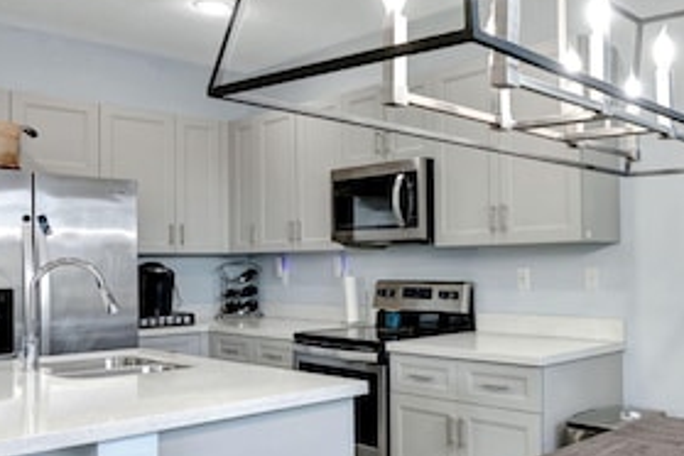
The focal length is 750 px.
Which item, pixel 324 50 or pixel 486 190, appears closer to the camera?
pixel 486 190

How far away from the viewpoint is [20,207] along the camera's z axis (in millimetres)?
4202

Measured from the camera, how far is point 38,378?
9.13 ft

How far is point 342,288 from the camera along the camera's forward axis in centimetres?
504

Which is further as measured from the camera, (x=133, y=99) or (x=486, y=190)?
(x=133, y=99)

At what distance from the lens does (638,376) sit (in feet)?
10.6

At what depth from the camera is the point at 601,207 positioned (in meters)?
3.28

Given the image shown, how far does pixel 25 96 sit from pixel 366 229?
205cm

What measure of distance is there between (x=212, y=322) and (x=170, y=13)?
2072mm

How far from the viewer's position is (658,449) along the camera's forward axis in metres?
1.84

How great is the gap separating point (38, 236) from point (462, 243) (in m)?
2.11

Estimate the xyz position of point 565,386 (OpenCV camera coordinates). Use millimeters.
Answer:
(940, 670, 3035)

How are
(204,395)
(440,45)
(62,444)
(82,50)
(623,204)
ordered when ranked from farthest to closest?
(82,50) > (623,204) > (204,395) > (62,444) > (440,45)

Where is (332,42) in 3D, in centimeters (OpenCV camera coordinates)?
(-2, -117, 511)

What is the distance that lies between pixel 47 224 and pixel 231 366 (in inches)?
68.0

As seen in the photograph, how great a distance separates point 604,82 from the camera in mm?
1212

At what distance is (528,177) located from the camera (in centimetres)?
346

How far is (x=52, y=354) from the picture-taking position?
14.0 ft

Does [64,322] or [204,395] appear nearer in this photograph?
[204,395]

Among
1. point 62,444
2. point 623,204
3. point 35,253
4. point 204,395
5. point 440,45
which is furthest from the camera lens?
point 35,253

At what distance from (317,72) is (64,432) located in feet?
3.88

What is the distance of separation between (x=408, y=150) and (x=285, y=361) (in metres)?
1.36

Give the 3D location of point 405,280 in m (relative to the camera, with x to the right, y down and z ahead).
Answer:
(0.40, 0.32, 4.51)
